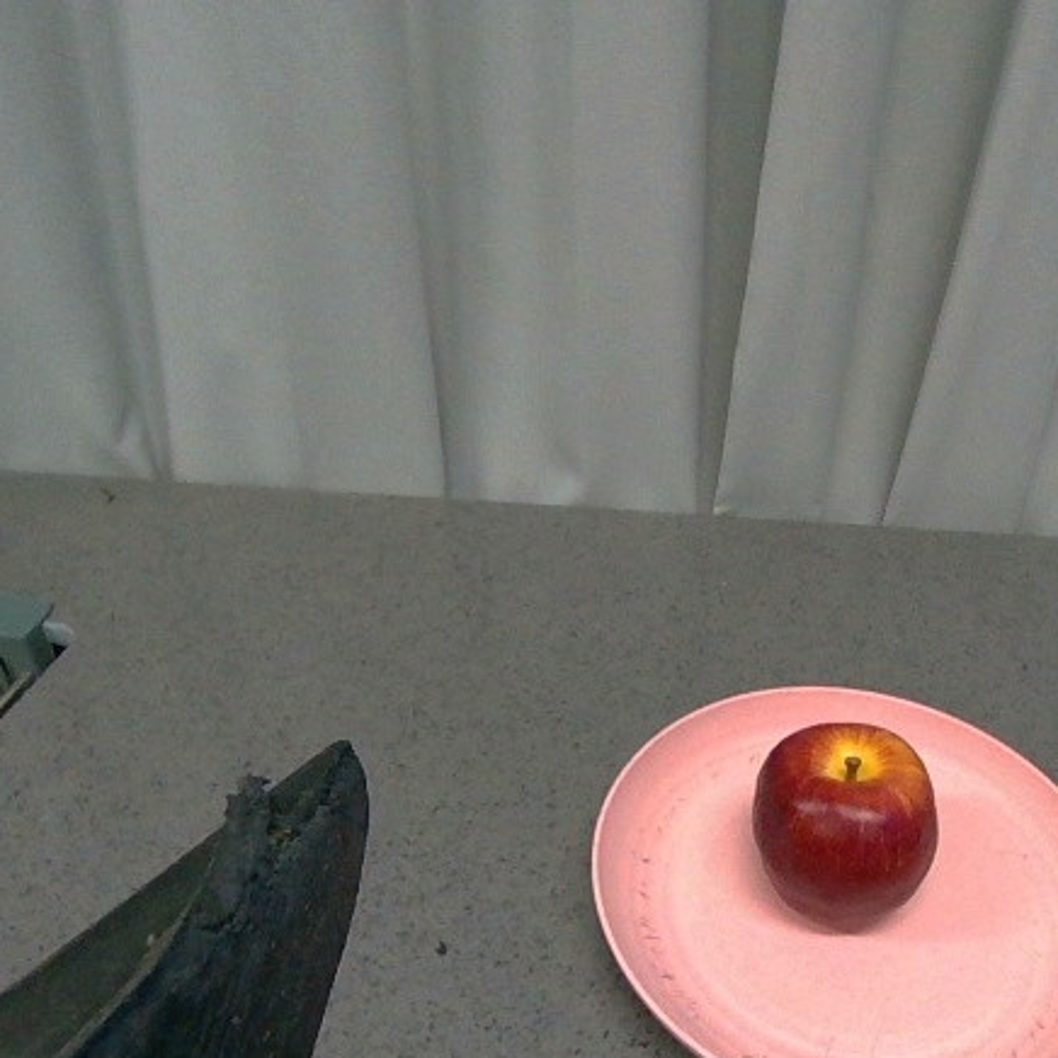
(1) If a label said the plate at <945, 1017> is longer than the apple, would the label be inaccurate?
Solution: No.
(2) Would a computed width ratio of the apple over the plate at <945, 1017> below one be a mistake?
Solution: No.
